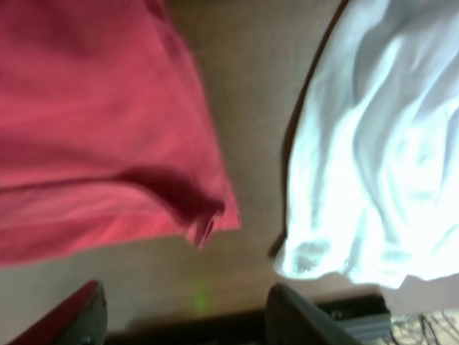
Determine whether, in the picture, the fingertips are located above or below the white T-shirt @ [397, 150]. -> Below
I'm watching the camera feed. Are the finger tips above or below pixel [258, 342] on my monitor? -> Above
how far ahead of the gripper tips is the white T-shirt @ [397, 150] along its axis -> 10.0 cm
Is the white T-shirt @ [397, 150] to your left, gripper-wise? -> No
